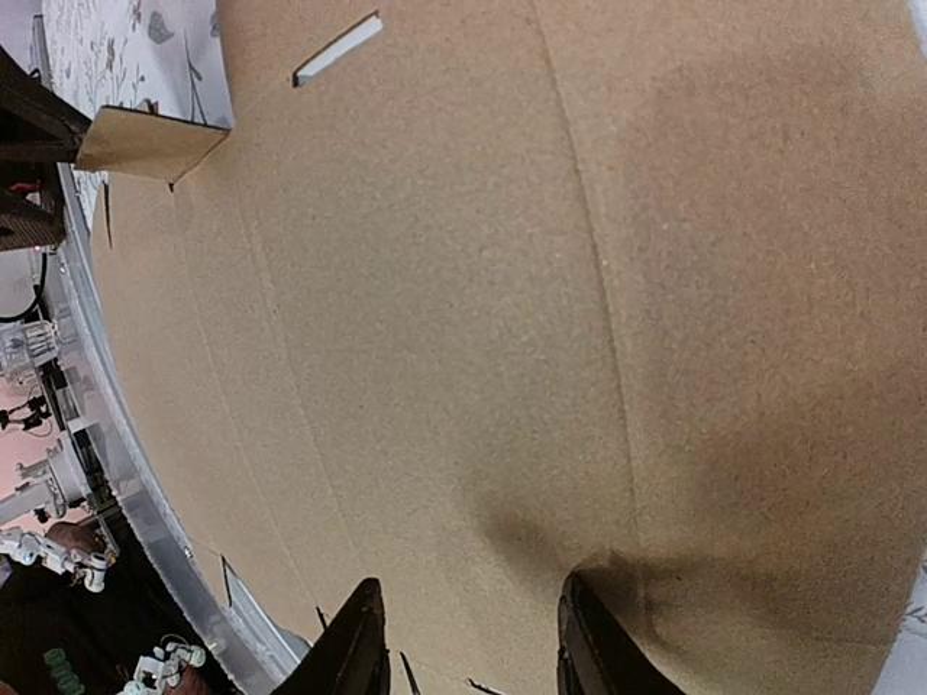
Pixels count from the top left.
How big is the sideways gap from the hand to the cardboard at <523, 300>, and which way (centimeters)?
right by 0.8 cm
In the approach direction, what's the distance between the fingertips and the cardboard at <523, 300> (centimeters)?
1.3 cm
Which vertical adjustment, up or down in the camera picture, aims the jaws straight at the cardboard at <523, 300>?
up
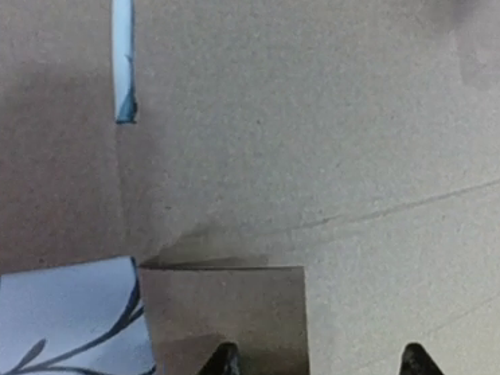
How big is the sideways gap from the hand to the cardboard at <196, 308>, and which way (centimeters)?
left by 2.9 cm
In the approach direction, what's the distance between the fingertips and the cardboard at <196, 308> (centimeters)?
0.9 cm
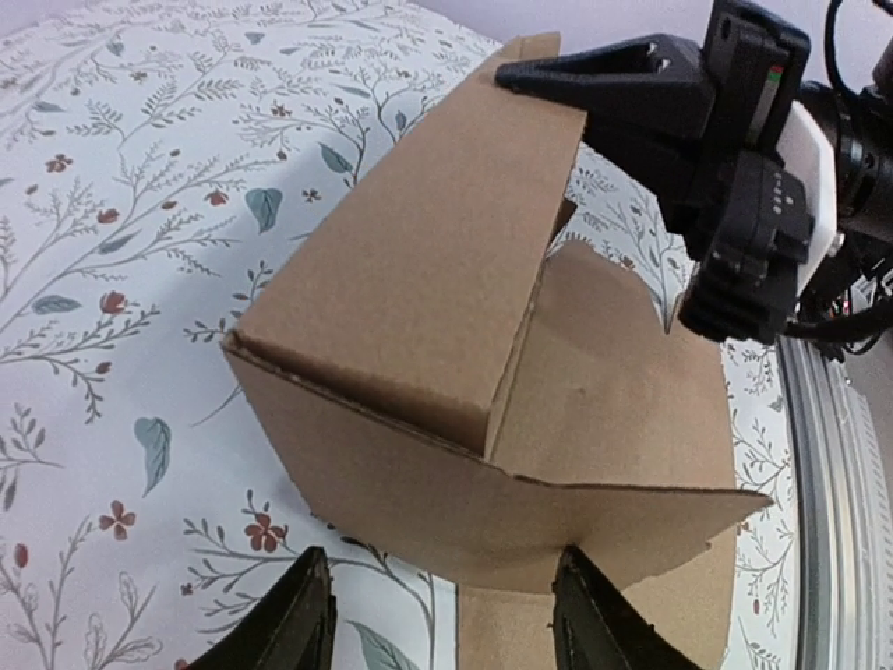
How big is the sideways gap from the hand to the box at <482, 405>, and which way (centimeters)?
right by 0.6 cm
